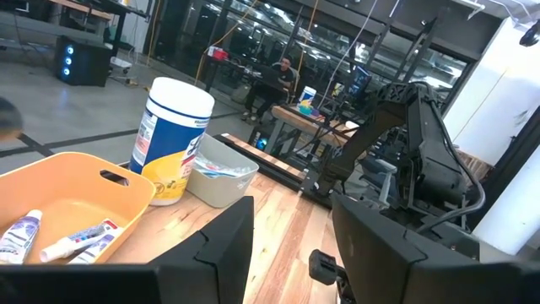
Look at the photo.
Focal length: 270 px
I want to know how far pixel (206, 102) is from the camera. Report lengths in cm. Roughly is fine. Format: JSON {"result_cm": 46}
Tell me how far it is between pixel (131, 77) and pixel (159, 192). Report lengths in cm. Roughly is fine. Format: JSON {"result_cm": 423}
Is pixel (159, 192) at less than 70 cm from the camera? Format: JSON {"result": true}
